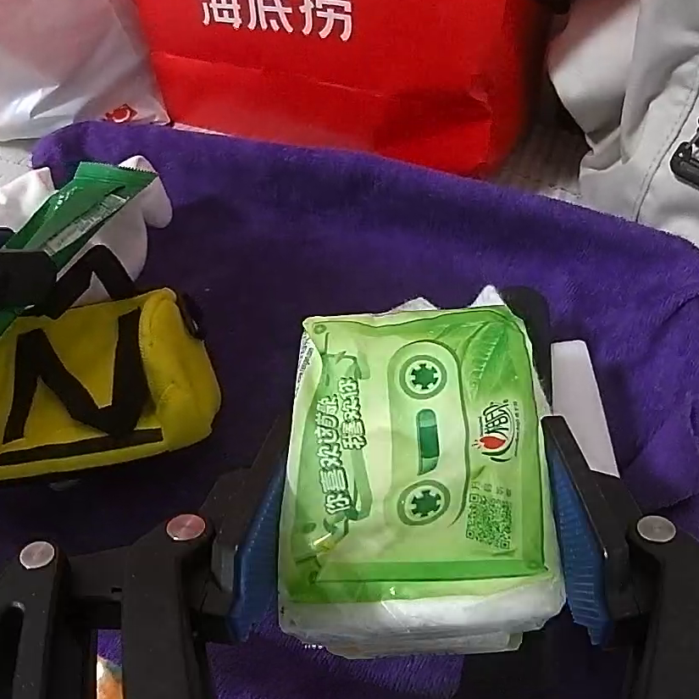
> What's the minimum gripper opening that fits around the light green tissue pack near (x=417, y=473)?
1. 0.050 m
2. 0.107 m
1
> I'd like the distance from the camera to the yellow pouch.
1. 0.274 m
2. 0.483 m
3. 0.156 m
3
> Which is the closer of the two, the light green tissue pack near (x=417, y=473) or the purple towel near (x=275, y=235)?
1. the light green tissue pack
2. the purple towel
1
